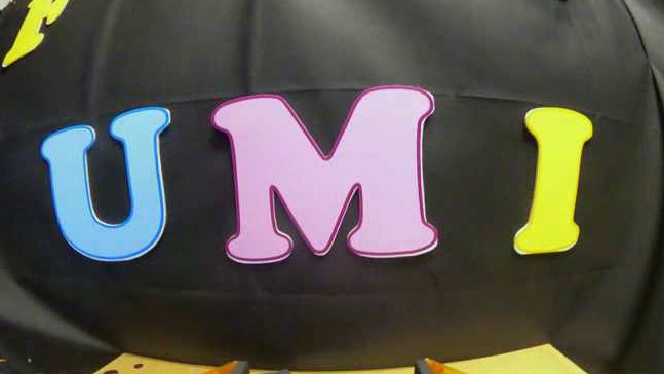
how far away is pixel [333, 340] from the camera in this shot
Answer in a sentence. The distance between the lens and pixel [333, 340] is 54.7 centimeters.
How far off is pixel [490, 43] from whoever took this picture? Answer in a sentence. Pixel [490, 43] sits 53.5 centimeters from the camera.
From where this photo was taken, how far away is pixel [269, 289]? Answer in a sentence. From where the picture was taken, pixel [269, 289] is about 53.6 centimeters away.
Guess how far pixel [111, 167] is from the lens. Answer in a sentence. Relative to the camera, pixel [111, 167] sits at a depth of 51.7 centimeters.
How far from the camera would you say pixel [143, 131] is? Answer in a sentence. From the lens, pixel [143, 131] is about 52.1 centimeters away.
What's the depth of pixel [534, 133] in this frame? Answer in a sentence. The distance between the lens and pixel [534, 133] is 53.6 centimeters.
